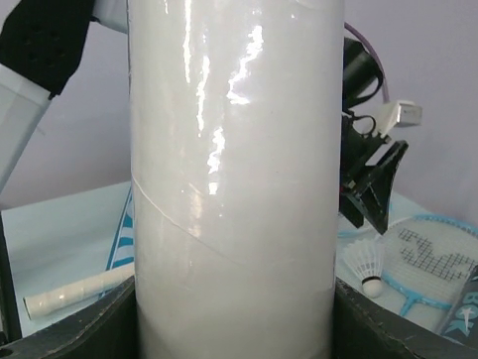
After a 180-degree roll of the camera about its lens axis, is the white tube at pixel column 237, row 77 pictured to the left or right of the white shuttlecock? right
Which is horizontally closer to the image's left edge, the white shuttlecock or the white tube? the white tube
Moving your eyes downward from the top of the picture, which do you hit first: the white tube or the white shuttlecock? the white tube
